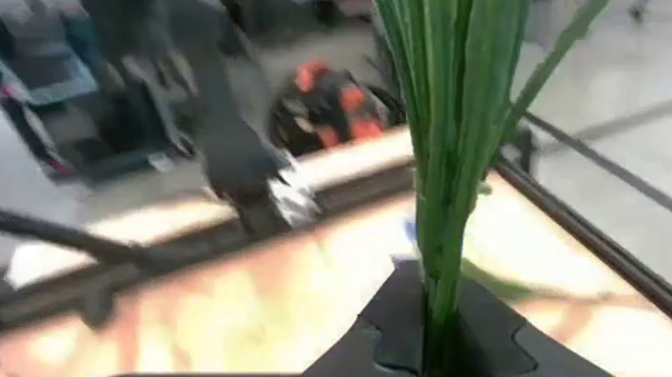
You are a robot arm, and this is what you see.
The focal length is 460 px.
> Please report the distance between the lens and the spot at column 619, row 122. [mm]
2298mm
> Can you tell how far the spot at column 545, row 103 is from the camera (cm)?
259.6cm
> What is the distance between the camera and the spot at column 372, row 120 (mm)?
2027mm
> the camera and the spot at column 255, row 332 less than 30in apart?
Yes
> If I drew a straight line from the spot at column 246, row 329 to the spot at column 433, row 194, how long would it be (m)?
0.504m
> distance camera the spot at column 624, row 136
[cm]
217.7cm
